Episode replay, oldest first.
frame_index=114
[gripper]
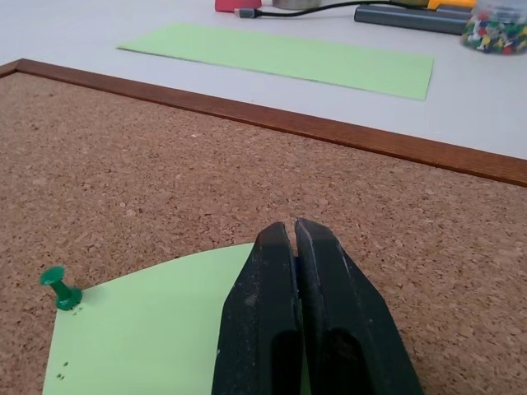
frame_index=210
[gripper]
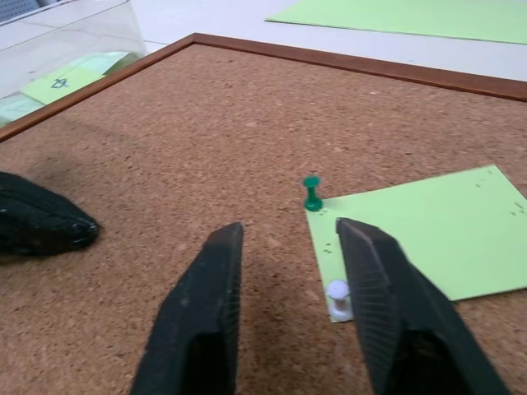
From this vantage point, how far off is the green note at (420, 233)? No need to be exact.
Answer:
12 cm
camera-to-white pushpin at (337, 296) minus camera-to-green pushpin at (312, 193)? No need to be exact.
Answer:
-3 cm
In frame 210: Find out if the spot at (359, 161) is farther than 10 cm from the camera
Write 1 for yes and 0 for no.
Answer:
1
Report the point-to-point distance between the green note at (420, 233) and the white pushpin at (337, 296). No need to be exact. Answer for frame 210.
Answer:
4 cm
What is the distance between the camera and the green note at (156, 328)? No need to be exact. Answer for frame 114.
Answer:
9 cm
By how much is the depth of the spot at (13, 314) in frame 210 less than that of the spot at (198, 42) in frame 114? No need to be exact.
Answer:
21 cm
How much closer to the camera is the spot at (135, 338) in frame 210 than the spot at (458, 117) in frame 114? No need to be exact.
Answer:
10 cm
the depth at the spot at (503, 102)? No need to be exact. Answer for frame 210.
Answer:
17 cm
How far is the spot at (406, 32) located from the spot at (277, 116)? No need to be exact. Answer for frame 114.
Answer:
24 cm
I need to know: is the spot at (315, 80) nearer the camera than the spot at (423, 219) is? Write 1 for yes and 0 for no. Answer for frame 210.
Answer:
0
